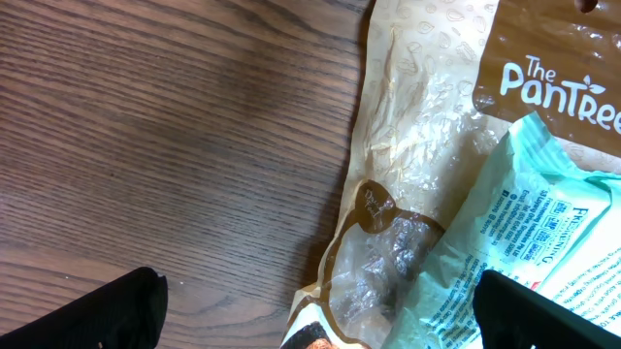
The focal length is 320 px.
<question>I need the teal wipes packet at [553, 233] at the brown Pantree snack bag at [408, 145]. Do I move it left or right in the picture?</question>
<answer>left</answer>
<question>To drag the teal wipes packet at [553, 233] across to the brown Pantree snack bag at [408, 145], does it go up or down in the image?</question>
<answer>up</answer>
